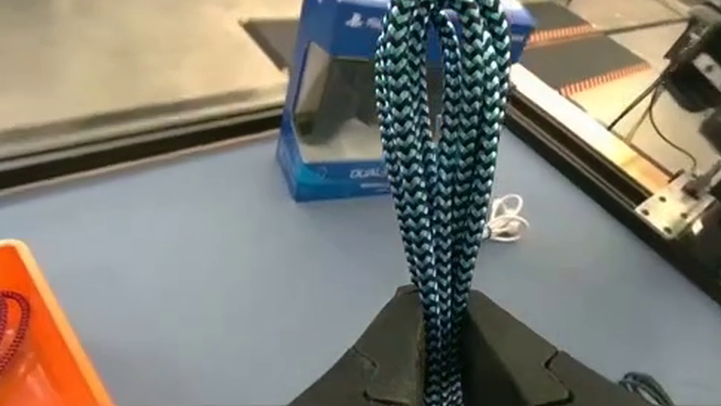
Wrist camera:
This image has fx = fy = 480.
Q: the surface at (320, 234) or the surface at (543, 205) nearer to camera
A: the surface at (320, 234)
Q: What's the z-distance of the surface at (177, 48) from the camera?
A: 2552mm
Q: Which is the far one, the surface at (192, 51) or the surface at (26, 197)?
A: the surface at (192, 51)
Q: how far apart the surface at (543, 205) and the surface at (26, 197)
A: 507mm
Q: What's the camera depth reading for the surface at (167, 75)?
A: 2370mm
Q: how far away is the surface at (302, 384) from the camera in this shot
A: 307mm
